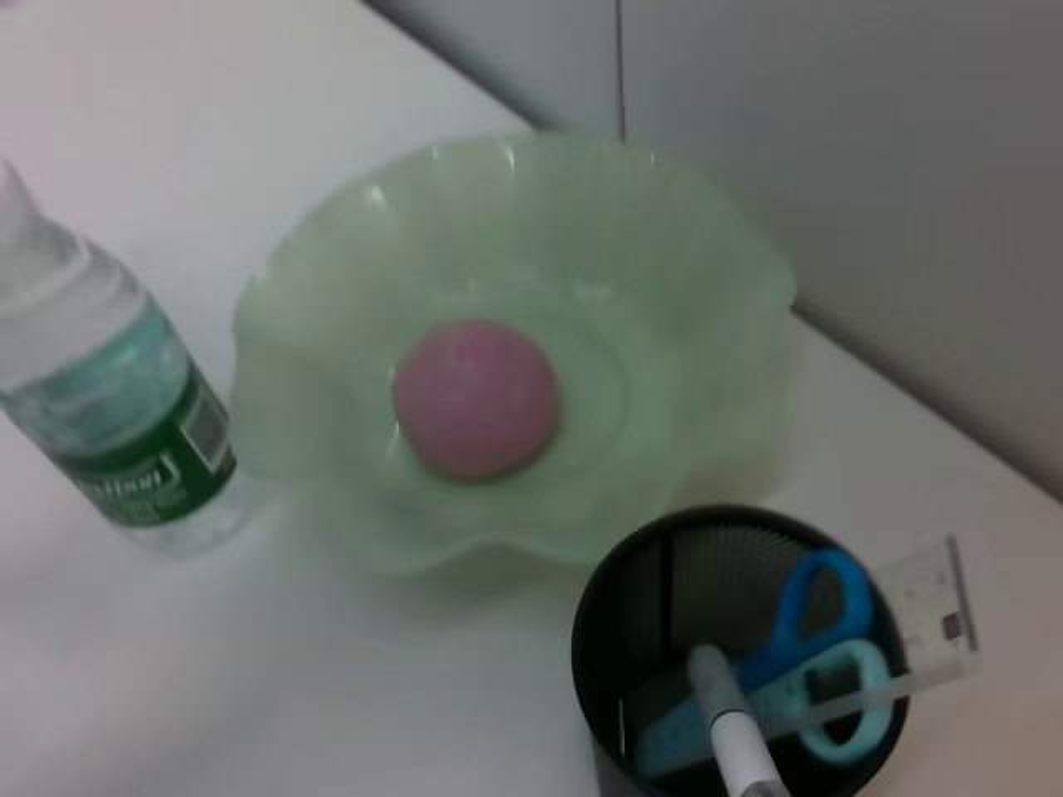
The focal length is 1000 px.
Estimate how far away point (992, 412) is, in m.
0.388
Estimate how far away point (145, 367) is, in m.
0.331
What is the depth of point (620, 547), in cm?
27.6
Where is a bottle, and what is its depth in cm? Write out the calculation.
Pixel: (105, 389)
Endpoints: (26, 434), (156, 307)
Span in the image = √((156 − 26)² + (434 − 307)²) = 182 px
Physical span ≈ 6.0 cm
Distance from the camera = focal length × physical span / span in the image = 1000 × 6.0 / 182 = 33.0 cm
